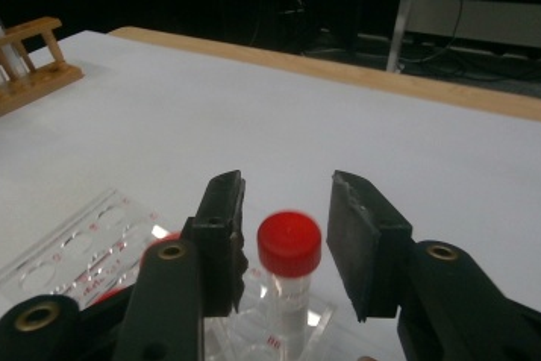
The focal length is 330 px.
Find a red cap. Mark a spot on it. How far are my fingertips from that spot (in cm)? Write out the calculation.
Where the fingertips would meet: pixel (280, 200), depth ≈ 11.2 cm
Red cap: pixel (288, 235), depth ≈ 10.5 cm
Ahead = object depth - fingertip depth = 10.5 - 11.2 = -0.7 cm
Right of the fingertips ≈ 0.2 cm
Down from the fingertips ≈ 1.1 cm
Distance = sqrt(ahead^2 + right^2 + down^2) = sqrt((-0.7)^2 + 0.2^2 + 1.1^2) = 1.3 cm
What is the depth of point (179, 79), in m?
0.48
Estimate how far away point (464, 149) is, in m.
0.32
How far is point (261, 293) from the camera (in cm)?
15.4
